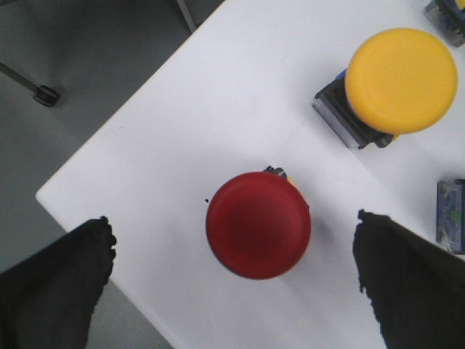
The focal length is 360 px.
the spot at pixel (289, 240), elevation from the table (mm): 75
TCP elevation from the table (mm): 88
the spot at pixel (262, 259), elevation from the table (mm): 75
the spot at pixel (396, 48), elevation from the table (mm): 75
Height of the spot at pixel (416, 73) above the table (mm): 76
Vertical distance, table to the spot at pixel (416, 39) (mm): 75
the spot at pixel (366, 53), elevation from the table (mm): 74
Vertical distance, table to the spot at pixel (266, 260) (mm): 75
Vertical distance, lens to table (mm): 205
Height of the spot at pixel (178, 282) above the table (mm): 0
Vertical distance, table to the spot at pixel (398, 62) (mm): 75
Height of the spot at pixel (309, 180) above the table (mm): 0
